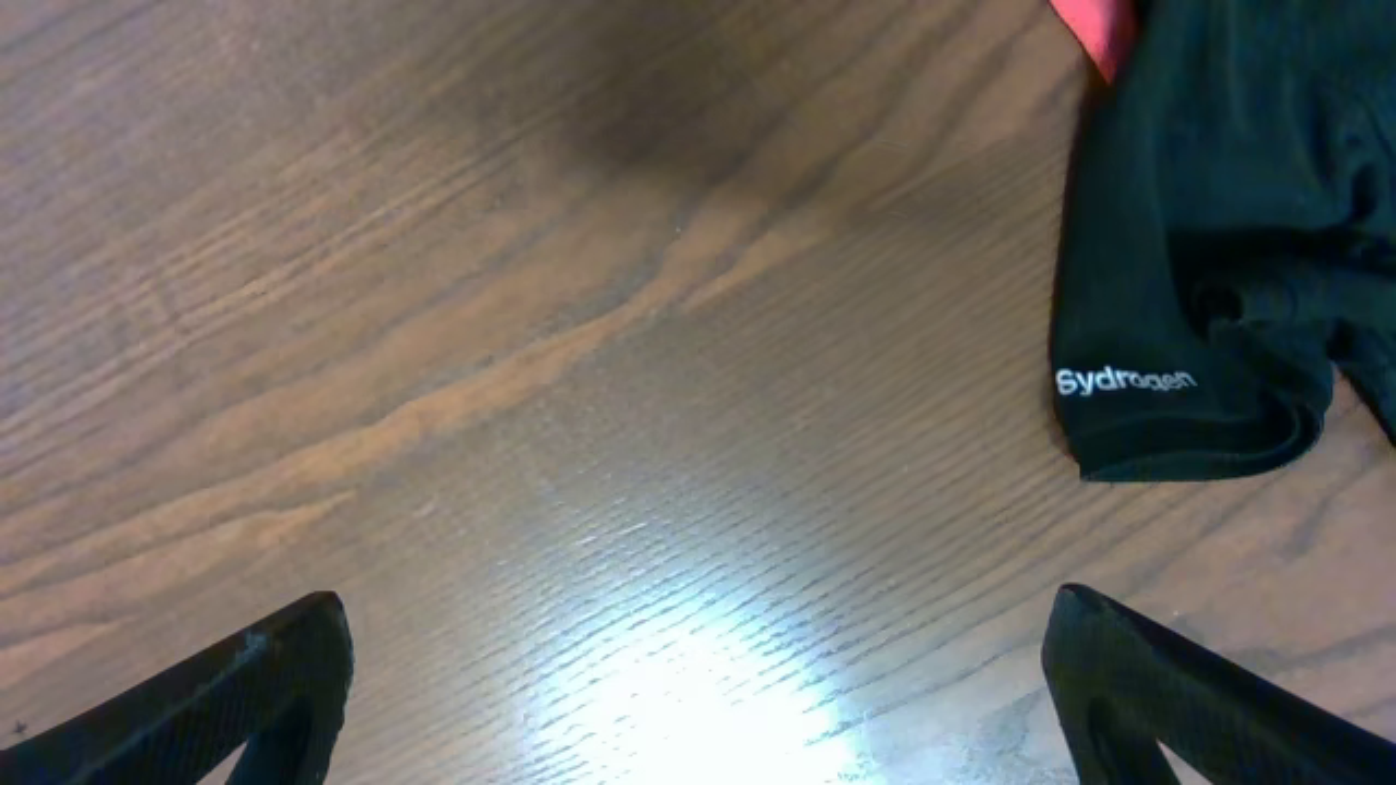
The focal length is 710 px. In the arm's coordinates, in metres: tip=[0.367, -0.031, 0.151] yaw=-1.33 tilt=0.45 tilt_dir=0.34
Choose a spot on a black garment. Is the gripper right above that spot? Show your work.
Black garment: pixel (1222, 240)
Going straight down, the gripper lands at: (713, 493)
Gap right in the picture: about 0.173 m
Gap up in the picture: about 0.089 m
Picture right, in the arm's axes = (cos(yaw), sin(yaw)) = (cos(-1.33), sin(-1.33)) = (0.238, -0.971)
Picture up, in the arm's axes = (-sin(yaw), cos(yaw)) = (0.971, 0.238)
Move = gap right * picture right + gap up * picture up = 0.173 * (0.238, -0.971) + 0.089 * (0.971, 0.238) = (0.128, -0.147) m
Target = tip + move = (0.367, -0.031) + (0.128, -0.147) = (0.495, -0.178) m
Distance to move = sqrt(0.128^2 + (-0.147)^2) = 0.195 m
Lined up (within 0.02 m)? 0.195 >= 0.02, so no
